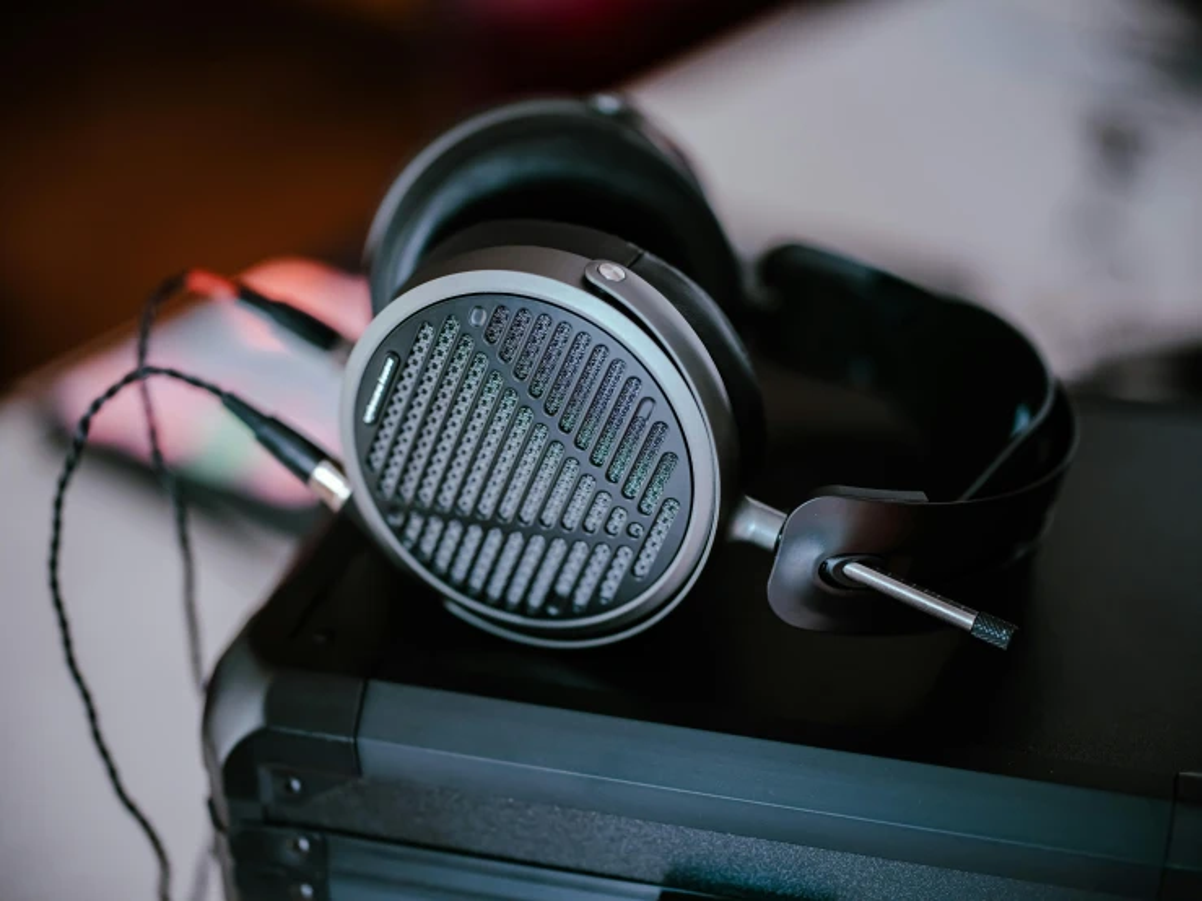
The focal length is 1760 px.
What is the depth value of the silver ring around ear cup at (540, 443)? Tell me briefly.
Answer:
Approximately 45.6 centimeters.
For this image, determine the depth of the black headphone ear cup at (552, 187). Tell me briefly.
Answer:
49.4 centimeters from the camera.
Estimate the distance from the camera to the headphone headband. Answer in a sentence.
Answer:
The depth is 55.0 centimeters.
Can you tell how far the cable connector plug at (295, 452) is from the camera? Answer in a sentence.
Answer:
The camera is 49.3 centimeters from the cable connector plug at (295, 452).
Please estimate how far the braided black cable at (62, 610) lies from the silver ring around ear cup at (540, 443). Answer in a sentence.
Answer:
I'd say 15.7 centimeters.
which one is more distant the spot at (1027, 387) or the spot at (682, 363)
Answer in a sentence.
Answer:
The more distant is the spot at (1027, 387).
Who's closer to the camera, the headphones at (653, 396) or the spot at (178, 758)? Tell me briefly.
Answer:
Should be the headphones at (653, 396).
